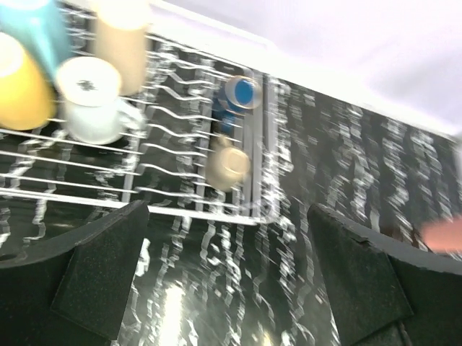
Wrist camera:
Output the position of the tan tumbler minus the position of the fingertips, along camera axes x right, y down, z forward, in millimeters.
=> (-132, -186, 193)
